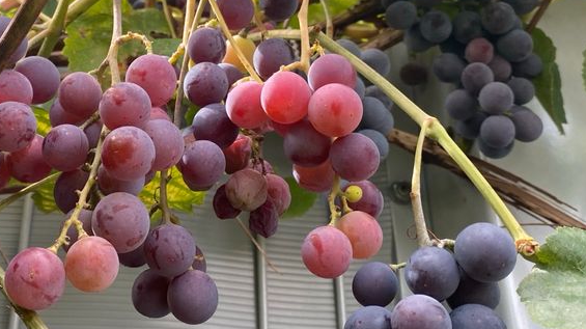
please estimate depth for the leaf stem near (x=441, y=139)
14.3 inches

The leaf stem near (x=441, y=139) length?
4.1 inches

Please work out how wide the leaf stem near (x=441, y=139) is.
0.2 inches

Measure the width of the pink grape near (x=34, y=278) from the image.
0.7 inches

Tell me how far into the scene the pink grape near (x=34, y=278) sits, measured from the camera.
12.2 inches

